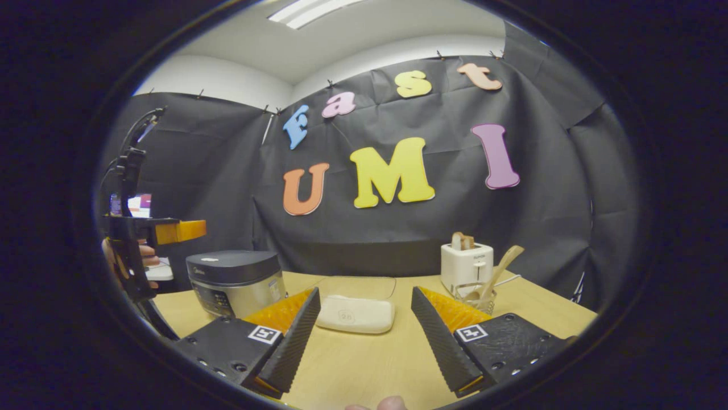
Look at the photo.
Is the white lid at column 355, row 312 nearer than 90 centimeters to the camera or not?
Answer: yep
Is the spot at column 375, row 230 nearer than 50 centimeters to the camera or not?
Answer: nope
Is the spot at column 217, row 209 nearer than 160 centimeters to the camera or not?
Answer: yep
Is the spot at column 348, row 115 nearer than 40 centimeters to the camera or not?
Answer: nope
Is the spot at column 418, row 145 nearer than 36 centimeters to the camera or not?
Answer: nope
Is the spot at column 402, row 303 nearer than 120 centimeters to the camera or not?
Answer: yep
